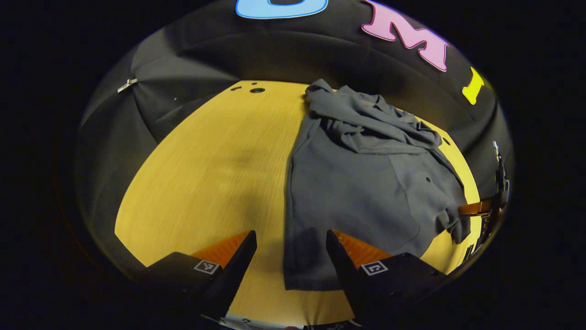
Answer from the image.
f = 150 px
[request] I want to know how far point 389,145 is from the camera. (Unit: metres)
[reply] ~0.256 m
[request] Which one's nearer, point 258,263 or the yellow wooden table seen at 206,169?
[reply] point 258,263
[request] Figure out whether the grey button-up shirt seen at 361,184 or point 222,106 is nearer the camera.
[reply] the grey button-up shirt seen at 361,184
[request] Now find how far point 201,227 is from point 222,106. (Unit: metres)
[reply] ~0.375 m
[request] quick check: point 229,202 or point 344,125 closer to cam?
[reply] point 229,202
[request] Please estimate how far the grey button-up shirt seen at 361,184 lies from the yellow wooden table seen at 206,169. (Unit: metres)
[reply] ~0.258 m
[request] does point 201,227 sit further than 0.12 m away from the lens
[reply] yep
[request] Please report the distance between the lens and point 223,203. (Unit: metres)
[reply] ~0.186 m
